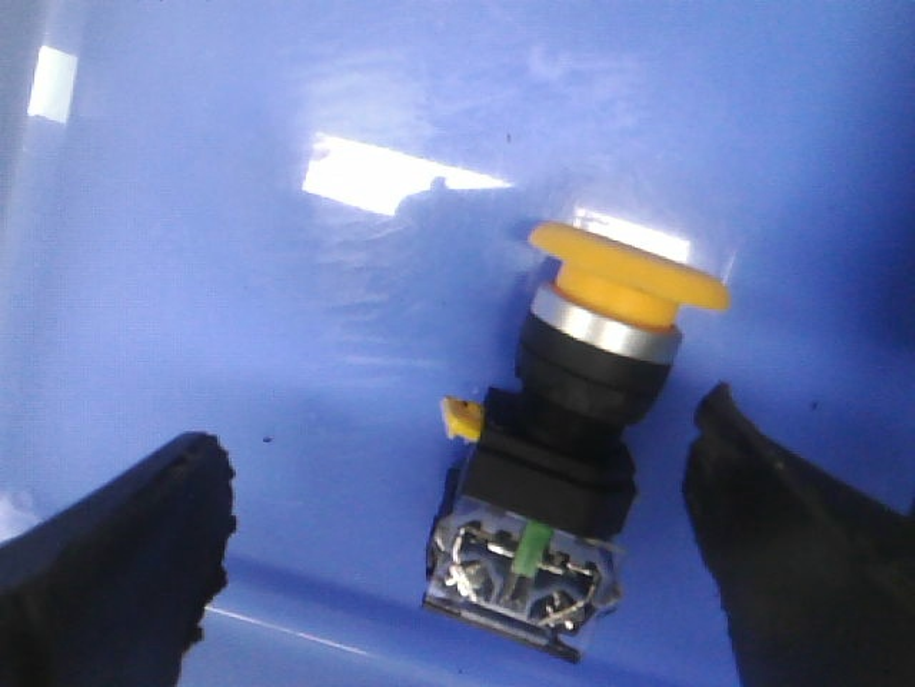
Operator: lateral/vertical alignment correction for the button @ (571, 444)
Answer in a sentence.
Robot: Go 0.9 inches to the right and 0.0 inches up.
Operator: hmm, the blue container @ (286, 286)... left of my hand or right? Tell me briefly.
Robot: Going by the photo, left.
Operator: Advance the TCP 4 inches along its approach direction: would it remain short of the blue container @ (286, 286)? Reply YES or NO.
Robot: NO
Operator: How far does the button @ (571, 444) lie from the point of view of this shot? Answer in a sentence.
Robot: The button @ (571, 444) sits about 5.3 inches away.
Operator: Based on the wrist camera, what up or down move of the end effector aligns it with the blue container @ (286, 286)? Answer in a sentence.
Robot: Nudge it 0.8 inches up.
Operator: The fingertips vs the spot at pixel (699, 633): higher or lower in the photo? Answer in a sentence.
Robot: In the photo, the fingertips appear higher than the spot at pixel (699, 633).
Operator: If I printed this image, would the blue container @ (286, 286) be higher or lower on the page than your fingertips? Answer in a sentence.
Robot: In the image, the blue container @ (286, 286) appears higher than the fingertips.
